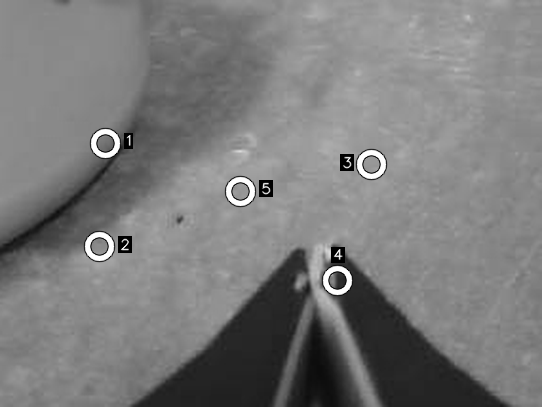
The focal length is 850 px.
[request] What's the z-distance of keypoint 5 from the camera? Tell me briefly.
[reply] 36.1 cm.
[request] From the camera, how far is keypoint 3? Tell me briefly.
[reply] I'd estimate 36.5 cm.
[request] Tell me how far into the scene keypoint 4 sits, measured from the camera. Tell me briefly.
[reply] Keypoint 4 sits about 11.9 cm away.
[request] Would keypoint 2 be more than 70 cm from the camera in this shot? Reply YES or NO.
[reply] NO.
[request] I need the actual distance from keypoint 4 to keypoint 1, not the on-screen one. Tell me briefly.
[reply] roughly 24.0 cm
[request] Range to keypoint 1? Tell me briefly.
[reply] 34.5 cm or so.
